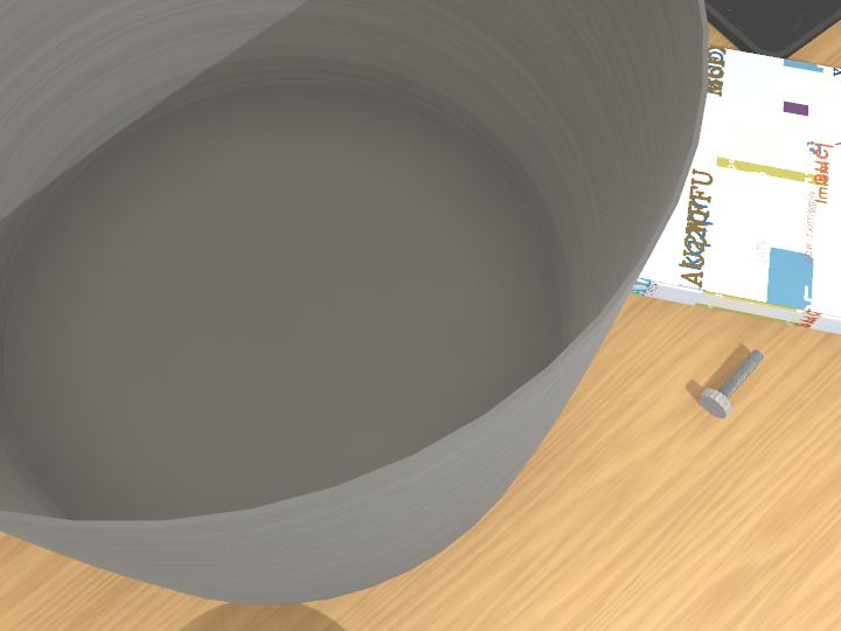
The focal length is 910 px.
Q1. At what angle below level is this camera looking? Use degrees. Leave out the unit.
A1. 67

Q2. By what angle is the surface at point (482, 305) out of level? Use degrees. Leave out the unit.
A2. 0

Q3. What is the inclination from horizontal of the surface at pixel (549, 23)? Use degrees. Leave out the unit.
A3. 89

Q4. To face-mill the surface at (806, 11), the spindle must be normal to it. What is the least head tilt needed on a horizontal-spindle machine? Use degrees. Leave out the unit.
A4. 90

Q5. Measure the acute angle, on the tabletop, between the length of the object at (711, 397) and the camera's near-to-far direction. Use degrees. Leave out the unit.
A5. 43

